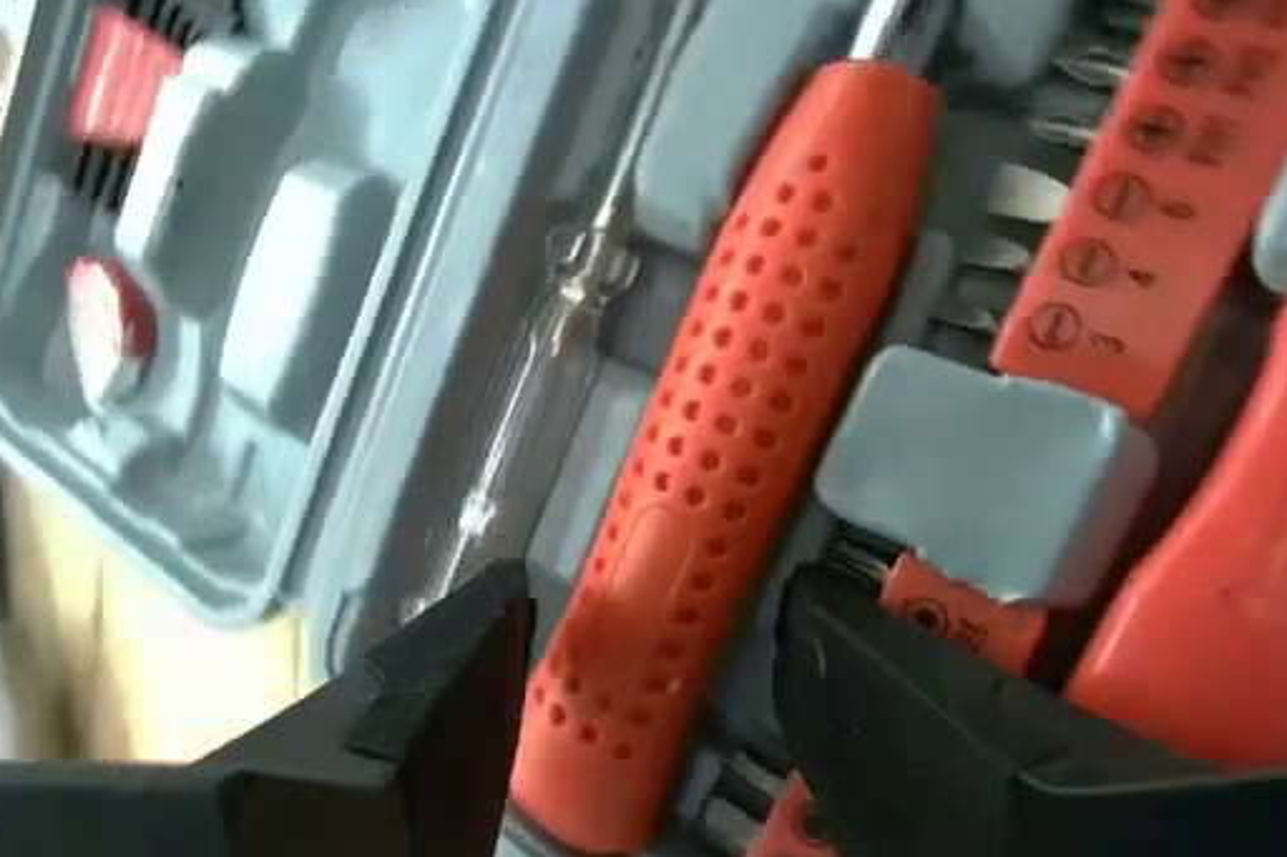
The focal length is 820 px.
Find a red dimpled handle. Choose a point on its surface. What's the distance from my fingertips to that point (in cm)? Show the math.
Where the fingertips would meet: pixel (667, 598), depth ~ 11.0 cm
Red dimpled handle: pixel (750, 425), depth ~ 9.0 cm
Forward = object depth - fingertip depth = 9.0 - 11.0 = -2.0 cm
Right of the fingertips ~ 0.7 cm
Down from the fingertips ~ -2.2 cm
Distance = sqrt(forward**2 + right**2 + down**2) = sqrt((-2.0)**2 + 0.7**2 + (-2.2)**2) = 3.1 cm
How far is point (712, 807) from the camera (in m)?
0.097
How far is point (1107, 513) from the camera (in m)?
0.074
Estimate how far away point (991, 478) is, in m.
0.078
